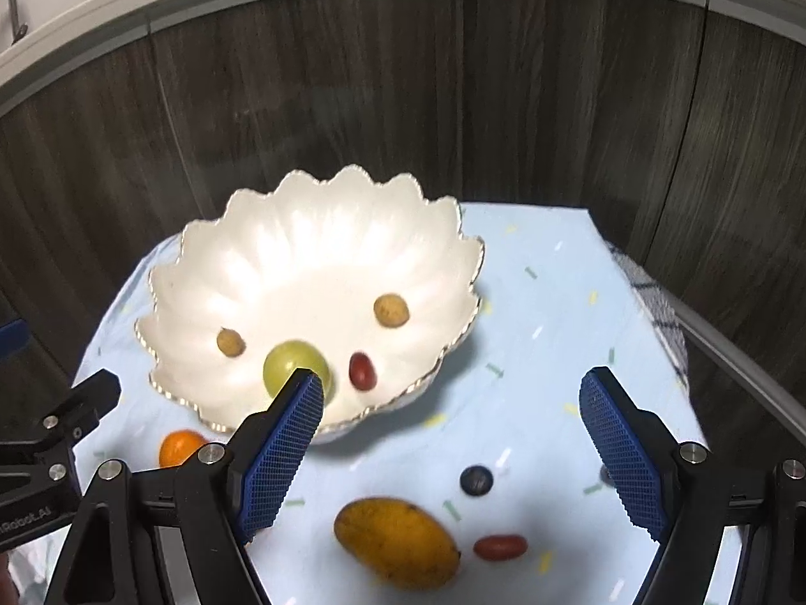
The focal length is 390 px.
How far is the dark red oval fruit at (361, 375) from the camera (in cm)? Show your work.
Physical size ~ 2.9 cm
Edge pixels: (356, 352), (366, 391)
Size in the image = sqrt((366 - 356)**2 + (391 - 352)**2) = 40 px
Distance = focal length * physical size / size in the image = 390 * 2.9 / 40 = 28.3 cm
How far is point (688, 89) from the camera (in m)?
0.291
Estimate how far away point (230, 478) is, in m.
0.064
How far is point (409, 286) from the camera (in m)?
0.346
